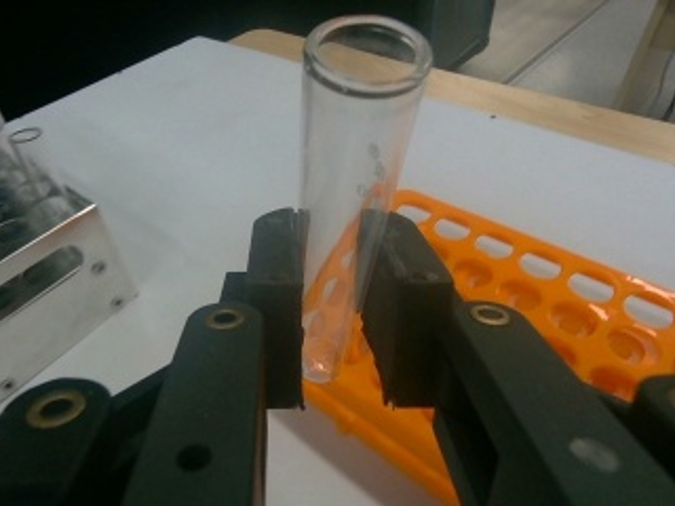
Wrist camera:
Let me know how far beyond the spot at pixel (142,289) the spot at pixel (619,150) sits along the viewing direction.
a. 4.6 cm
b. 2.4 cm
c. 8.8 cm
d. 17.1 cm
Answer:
c.
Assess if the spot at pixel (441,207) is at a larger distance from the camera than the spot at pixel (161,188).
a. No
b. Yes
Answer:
a.
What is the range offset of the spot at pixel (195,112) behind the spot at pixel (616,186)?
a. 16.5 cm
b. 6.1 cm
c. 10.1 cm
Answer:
c.
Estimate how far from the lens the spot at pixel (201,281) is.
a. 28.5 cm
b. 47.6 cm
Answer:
a.
